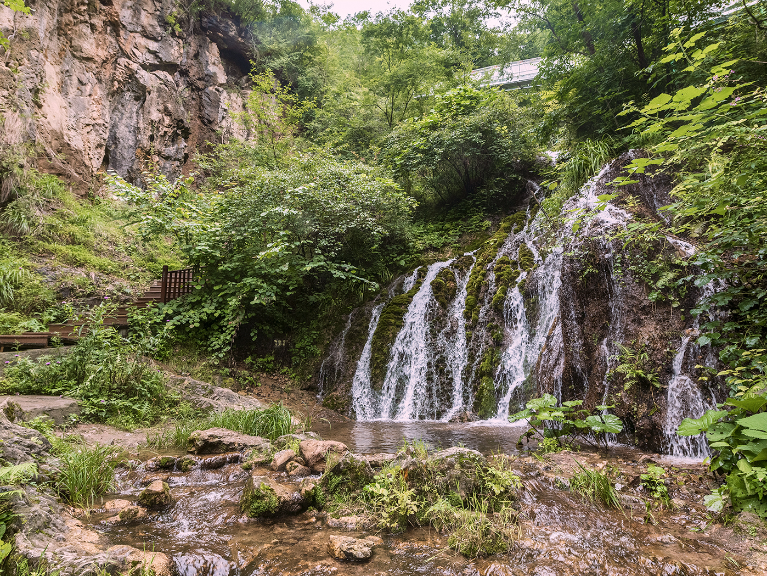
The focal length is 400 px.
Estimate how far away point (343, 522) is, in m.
3.148
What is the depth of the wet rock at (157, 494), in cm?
336.3
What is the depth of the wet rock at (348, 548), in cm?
274.2
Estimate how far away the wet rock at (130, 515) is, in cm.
314.3
